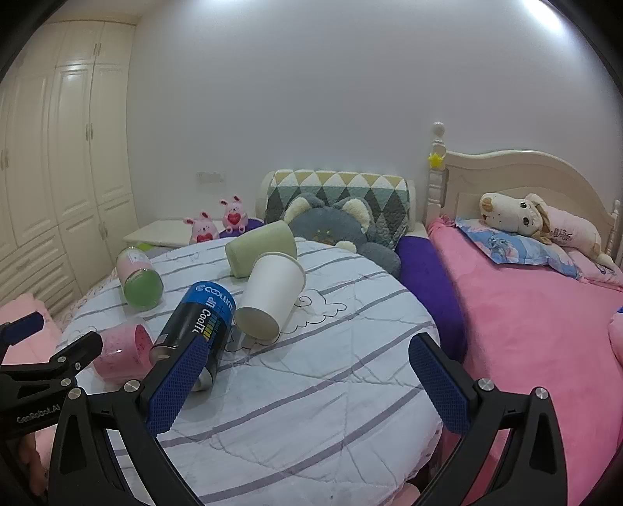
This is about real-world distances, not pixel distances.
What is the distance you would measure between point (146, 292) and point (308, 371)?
25.0 centimetres

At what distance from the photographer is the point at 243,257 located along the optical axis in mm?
354

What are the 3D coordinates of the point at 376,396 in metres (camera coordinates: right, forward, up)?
(0.061, 0.184, -0.114)

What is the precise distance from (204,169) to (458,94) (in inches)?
59.66

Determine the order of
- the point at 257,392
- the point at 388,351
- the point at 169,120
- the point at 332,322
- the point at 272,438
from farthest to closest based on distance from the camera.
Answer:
1. the point at 169,120
2. the point at 332,322
3. the point at 388,351
4. the point at 257,392
5. the point at 272,438

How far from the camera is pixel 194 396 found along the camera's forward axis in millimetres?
183

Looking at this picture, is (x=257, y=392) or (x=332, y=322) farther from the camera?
(x=332, y=322)

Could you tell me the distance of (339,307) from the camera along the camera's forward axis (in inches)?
11.98

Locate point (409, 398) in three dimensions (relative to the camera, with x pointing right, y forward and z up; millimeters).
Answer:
(92, 179, -118)

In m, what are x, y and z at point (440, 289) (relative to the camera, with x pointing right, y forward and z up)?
(0.360, 0.579, -0.061)

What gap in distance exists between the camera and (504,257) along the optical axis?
0.655 metres

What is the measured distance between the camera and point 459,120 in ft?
2.700

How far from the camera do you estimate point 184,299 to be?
0.753ft

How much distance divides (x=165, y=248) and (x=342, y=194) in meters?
0.978

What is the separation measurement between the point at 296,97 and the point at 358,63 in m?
0.370

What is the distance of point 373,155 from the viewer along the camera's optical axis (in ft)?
3.466

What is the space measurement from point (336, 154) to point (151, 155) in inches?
54.33

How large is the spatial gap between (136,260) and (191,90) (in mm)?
1440

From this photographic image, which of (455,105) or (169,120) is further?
(169,120)

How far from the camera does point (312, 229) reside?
3.053 ft

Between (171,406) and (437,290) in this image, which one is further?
(437,290)

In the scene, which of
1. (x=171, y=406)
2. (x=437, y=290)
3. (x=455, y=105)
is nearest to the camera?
(x=171, y=406)

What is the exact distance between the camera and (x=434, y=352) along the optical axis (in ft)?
0.278
